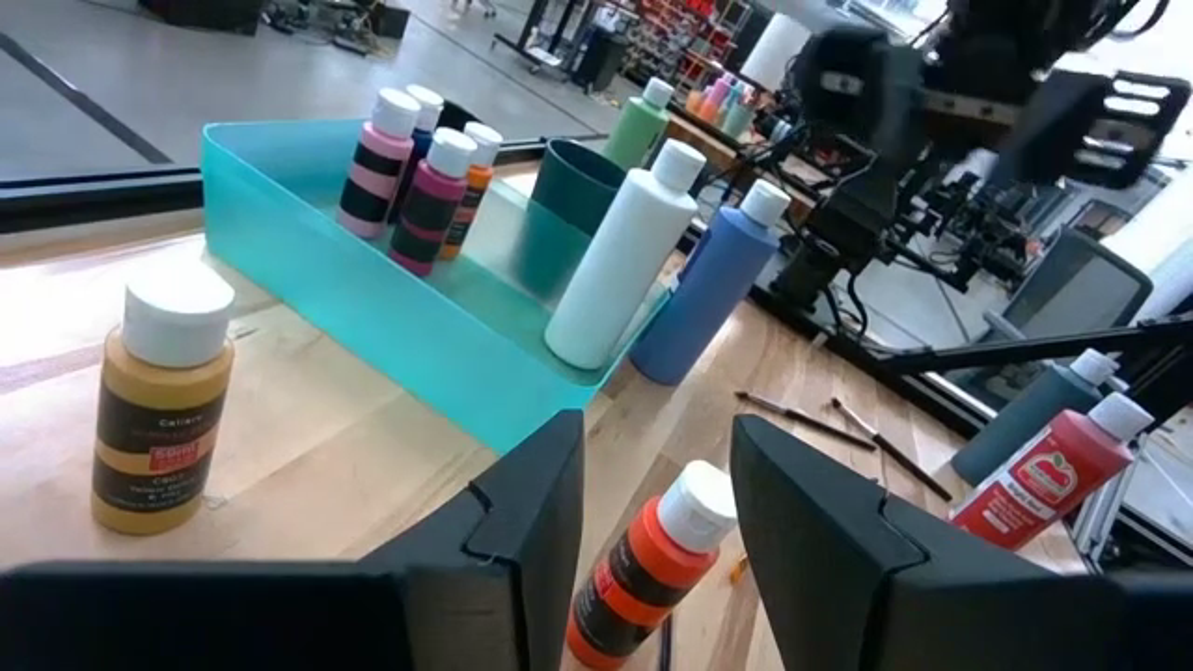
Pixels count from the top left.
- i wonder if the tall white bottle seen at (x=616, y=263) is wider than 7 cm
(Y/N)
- N.
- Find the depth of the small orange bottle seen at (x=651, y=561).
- 23.0 cm.
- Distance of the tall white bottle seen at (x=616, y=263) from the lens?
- 39.2 cm from the camera.
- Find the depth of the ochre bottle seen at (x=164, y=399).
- Roughly 18.9 cm from the viewpoint.
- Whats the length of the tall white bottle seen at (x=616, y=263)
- About 17.1 cm.
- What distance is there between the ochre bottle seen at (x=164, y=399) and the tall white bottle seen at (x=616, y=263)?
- Around 26.1 cm.
